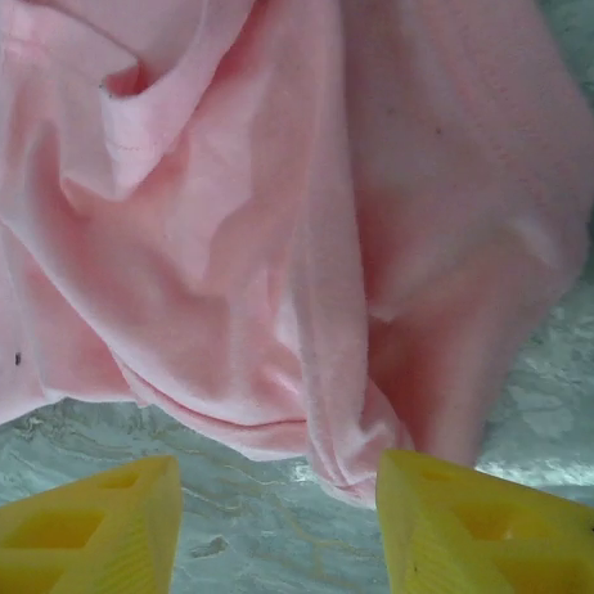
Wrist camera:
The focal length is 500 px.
The pink cloth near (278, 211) closer than 1.2 inches to the fingertips? True or false? False.
